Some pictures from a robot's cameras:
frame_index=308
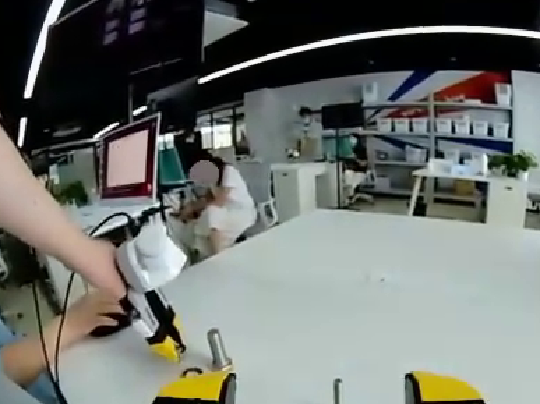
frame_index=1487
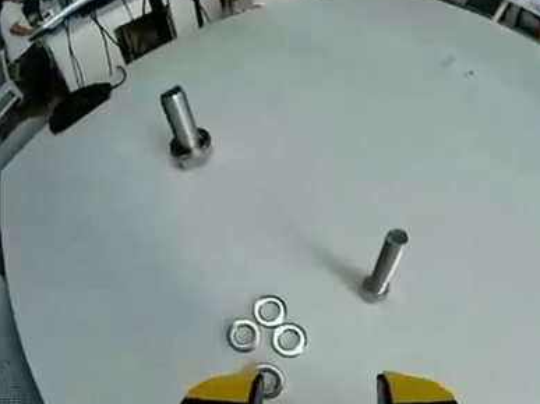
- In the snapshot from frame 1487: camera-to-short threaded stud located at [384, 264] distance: 0.12 metres
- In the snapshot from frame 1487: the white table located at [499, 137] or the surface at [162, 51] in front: the white table located at [499, 137]
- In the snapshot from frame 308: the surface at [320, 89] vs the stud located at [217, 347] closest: the stud located at [217, 347]
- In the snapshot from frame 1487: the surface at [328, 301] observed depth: 0.16 metres
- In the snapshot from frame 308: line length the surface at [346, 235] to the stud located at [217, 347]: 0.66 metres
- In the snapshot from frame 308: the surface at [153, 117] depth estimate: 0.77 metres
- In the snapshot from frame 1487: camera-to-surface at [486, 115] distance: 0.26 metres
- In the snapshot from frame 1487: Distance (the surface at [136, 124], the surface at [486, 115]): 0.40 metres
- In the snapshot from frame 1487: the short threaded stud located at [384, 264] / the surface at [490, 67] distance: 0.47 metres
